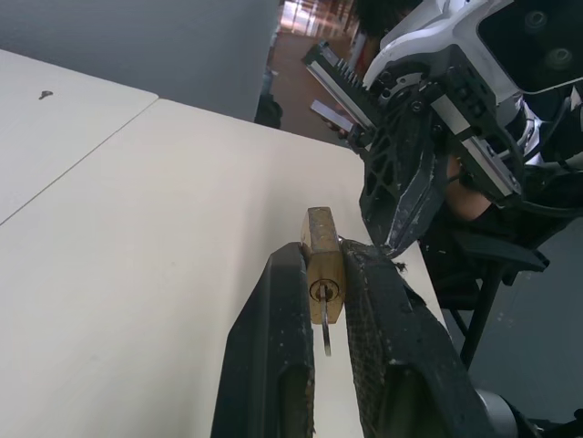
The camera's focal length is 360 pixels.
The small gold-coloured brass padlock located at [322, 266] — depth in cm? Just the number.

9.5

I need to know which is nearer the camera, the thin silvery metal key located at [325, 330] or point [208, 277].

thin silvery metal key located at [325, 330]

which one closer to camera, point [168, 280] or point [446, 122]?

point [446, 122]

I'd like the distance from the camera to point [304, 301]. Report lengths in cm. Just the number.

7.0

Give the depth of point [140, 371] relative to the camera. Report lengths in cm. Just the number.

20.6

How far off is point [455, 49] from whoever took this picture in cm? Just the number.

14.8

Judge whether point [497, 410] lies more than 60cm away from the camera. (yes/no)

no

